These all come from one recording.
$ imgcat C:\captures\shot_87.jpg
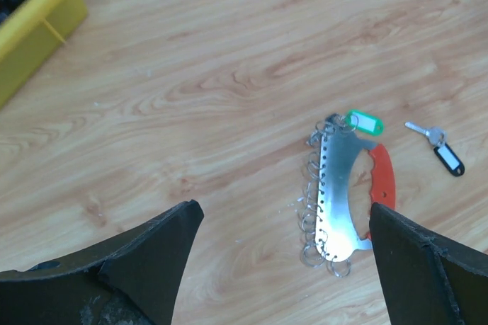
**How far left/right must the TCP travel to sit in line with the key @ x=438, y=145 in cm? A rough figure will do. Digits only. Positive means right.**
+19

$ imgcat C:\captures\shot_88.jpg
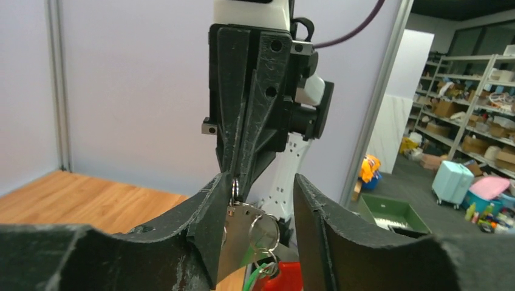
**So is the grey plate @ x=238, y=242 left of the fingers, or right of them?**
left

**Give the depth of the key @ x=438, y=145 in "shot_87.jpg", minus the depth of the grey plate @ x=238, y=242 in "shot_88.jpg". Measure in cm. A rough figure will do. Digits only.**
21

